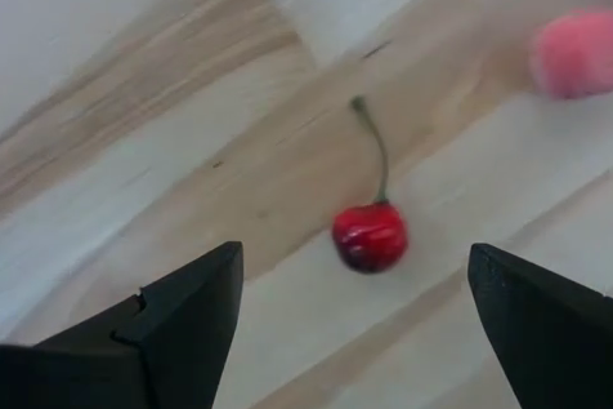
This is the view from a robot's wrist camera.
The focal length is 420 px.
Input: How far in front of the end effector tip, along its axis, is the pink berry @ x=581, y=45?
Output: ~2.4 cm.
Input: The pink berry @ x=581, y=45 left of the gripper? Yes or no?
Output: No.
